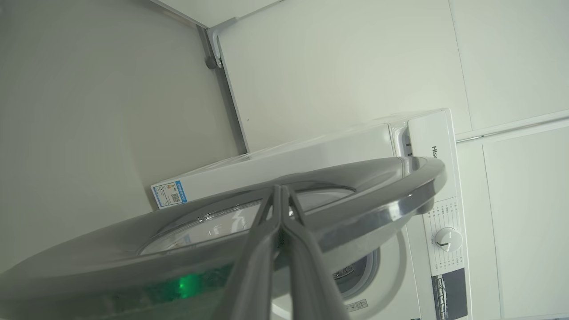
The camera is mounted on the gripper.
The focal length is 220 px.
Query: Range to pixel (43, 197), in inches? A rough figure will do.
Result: 16
